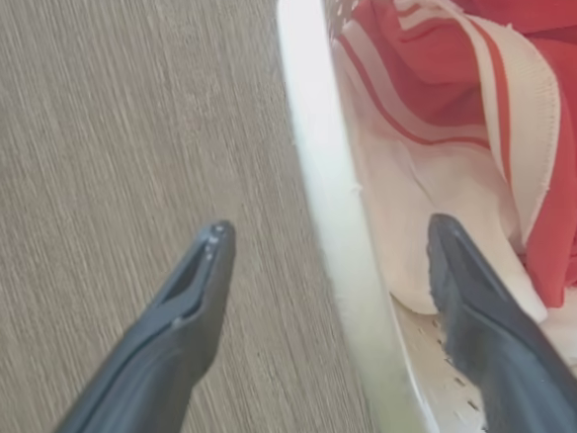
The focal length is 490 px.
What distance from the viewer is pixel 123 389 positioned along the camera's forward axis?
0.070m

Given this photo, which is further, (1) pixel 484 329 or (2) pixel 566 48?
(2) pixel 566 48

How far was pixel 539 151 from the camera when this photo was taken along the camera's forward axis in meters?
0.146

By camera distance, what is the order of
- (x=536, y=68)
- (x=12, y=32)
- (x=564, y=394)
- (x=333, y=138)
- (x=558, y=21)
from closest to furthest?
(x=564, y=394)
(x=333, y=138)
(x=536, y=68)
(x=558, y=21)
(x=12, y=32)

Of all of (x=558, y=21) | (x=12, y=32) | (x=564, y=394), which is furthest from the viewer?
(x=12, y=32)

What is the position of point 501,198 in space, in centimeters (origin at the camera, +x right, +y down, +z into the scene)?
(8.2, -0.7, 18.0)

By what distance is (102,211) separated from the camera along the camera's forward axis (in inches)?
10.49

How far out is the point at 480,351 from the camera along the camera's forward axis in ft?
0.256

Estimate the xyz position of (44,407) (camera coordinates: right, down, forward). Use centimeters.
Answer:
(-12.9, 10.1, 28.1)

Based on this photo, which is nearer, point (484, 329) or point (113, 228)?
point (484, 329)

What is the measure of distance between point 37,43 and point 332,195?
227 mm

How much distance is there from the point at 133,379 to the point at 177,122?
0.676ft

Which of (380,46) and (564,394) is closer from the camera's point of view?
(564,394)

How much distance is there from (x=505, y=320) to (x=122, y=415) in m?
0.057

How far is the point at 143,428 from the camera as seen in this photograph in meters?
0.068

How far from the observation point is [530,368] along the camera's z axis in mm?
67

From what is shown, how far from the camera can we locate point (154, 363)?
2.94 inches

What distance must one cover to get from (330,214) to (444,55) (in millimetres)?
108

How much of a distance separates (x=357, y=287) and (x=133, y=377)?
0.146ft

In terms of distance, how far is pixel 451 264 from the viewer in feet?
0.286

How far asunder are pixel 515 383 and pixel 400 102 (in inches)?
6.04

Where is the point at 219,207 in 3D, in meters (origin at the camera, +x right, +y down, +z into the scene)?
(-0.037, -0.006, 0.267)

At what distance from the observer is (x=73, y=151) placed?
263 mm
